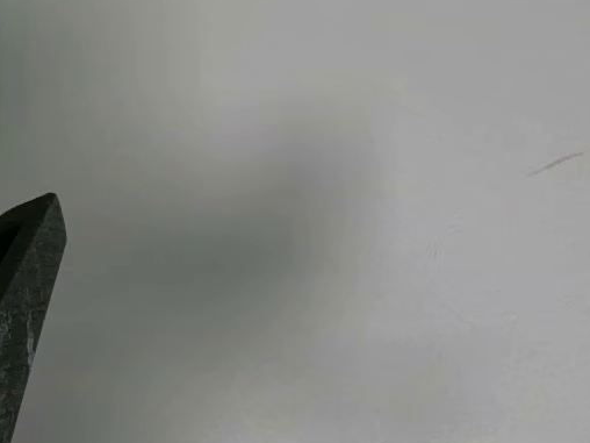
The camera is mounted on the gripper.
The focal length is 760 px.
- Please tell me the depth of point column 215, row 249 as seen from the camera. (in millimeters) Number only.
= 251
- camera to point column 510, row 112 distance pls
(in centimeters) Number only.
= 26.7
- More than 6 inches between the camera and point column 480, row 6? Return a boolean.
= true
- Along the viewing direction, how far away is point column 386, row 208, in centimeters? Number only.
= 25.8
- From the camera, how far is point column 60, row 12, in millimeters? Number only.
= 256
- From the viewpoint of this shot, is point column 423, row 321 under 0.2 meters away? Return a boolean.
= false
